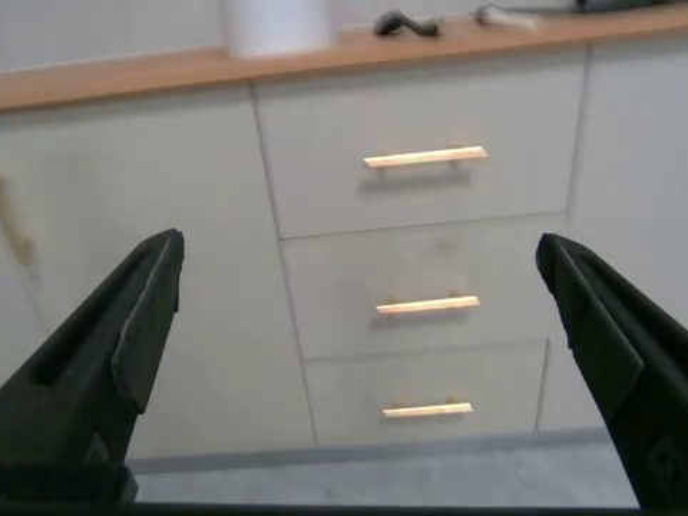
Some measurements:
<question>Report the depth value at pixel (295, 59). Use inches. Number only.</question>
<answer>21.9</answer>
<question>Tell me how far into the scene pixel (489, 359) sits, measured from the camera. Use inches. Number only.</question>
<answer>32.2</answer>
<question>In this photo, does pixel (379, 85) lie less than 10 inches from the point the shot was taken from? Yes or no?</question>
<answer>No</answer>
<question>I want to know how far pixel (615, 217) is from the camera. Use inches. Number only.</question>
<answer>27.2</answer>
<question>What depth would a depth sensor at the camera report for pixel (485, 420) (inches)? Number only.</question>
<answer>36.4</answer>
<question>Which is closer to the camera if you compare pixel (187, 483) and pixel (353, 144)?</question>
<answer>pixel (353, 144)</answer>
